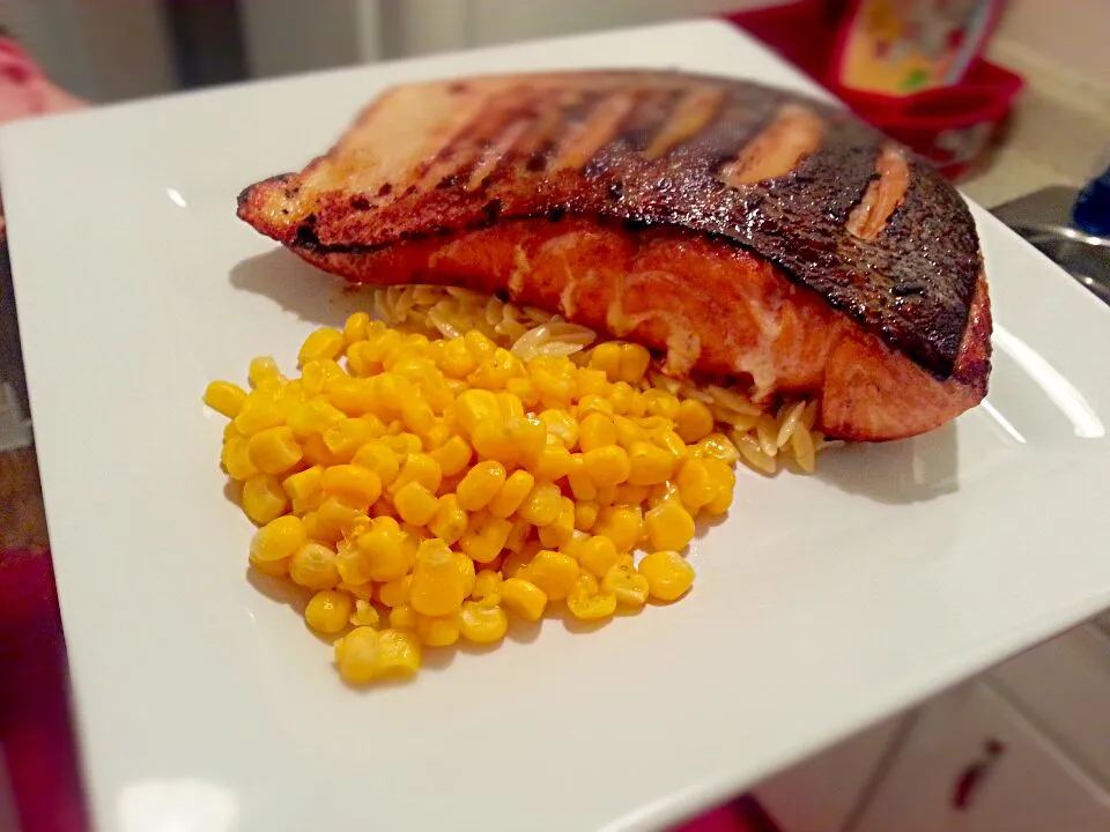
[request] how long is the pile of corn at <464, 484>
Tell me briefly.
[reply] Lengthwise, the pile of corn at <464, 484> comes in at around 9 centimeters.
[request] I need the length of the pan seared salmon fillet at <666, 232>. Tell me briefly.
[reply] Taking its longest dimension, the pan seared salmon fillet at <666, 232> measures about 15 centimeters.
